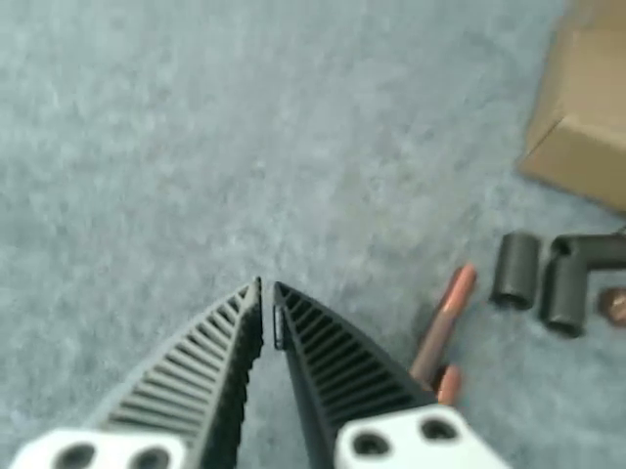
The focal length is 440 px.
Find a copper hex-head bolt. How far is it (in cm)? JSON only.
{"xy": [611, 298], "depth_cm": 20.2}
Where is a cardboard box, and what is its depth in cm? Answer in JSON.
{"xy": [577, 129], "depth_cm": 20.3}
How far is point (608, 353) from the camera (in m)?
0.195
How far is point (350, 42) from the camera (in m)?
0.281
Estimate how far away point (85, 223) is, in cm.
21.0
